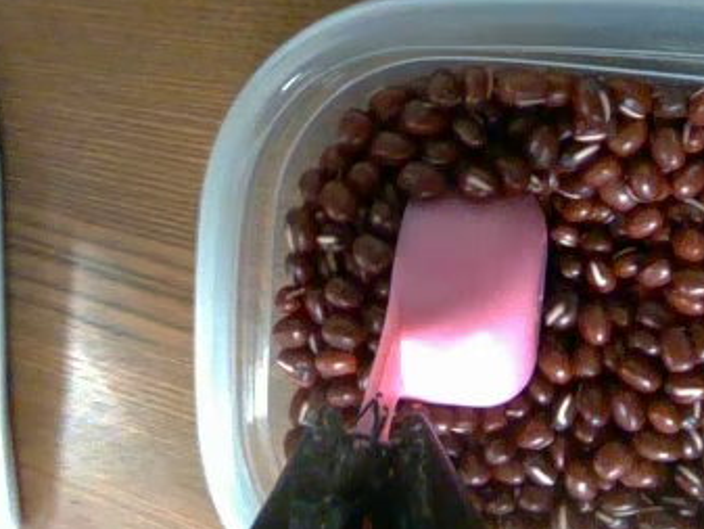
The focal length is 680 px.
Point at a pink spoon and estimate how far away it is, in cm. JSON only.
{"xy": [456, 358], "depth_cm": 11.3}
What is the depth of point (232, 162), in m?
0.109
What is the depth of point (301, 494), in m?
0.068
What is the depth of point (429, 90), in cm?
11.6
